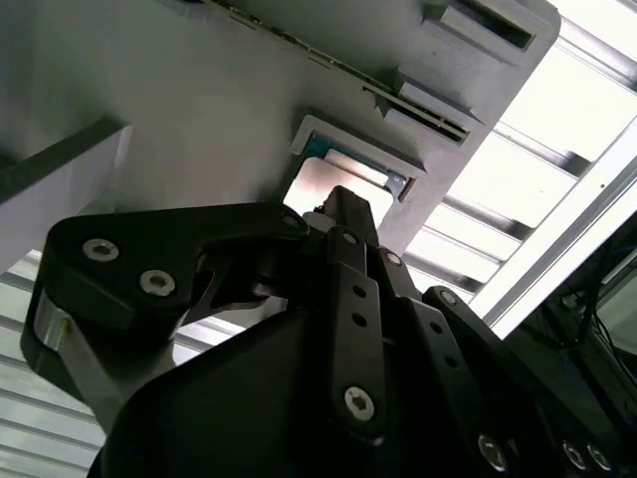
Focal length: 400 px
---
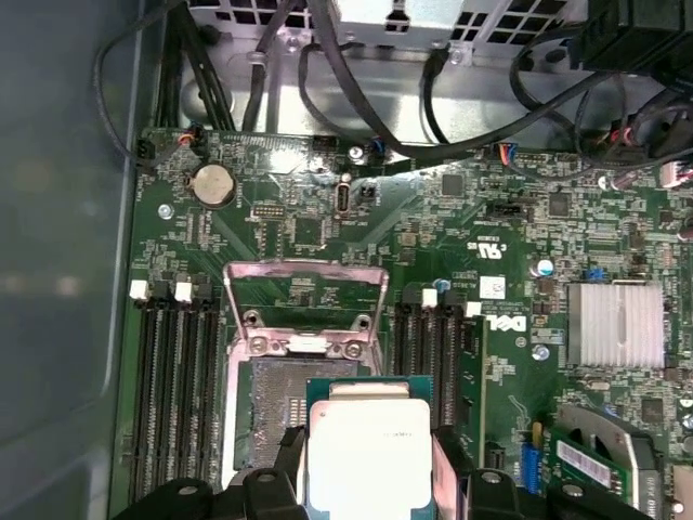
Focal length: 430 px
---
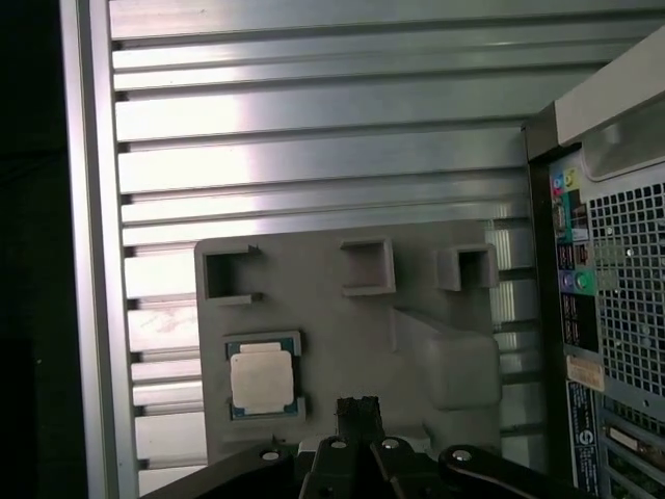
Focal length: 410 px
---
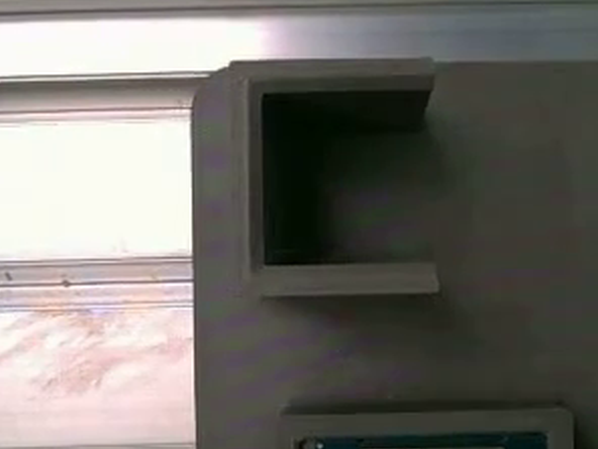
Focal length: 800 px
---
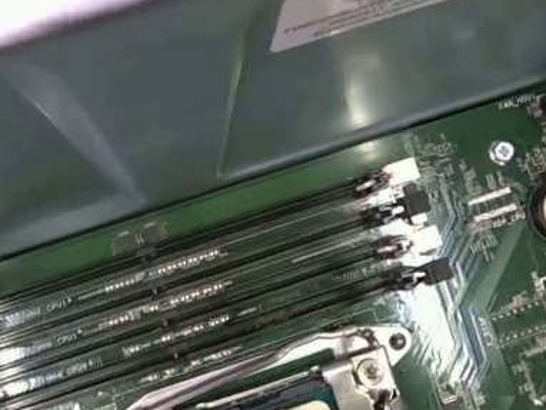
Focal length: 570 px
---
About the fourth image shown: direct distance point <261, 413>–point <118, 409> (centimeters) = 3.2
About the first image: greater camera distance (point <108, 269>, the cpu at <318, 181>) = cpu at <318, 181>
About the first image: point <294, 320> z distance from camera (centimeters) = 8.8
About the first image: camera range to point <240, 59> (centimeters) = 15.8
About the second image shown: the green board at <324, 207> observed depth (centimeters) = 22.3
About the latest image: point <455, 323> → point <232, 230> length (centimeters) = 7.8
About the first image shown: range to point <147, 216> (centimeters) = 9.1
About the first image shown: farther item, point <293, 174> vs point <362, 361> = point <293, 174>
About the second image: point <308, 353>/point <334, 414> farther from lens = point <308, 353>
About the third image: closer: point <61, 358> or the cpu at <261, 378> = cpu at <261, 378>
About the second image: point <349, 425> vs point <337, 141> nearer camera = point <349, 425>
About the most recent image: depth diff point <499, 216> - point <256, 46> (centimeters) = 11.4
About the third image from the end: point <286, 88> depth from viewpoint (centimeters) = 31.5
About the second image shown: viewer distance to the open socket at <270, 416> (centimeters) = 20.7
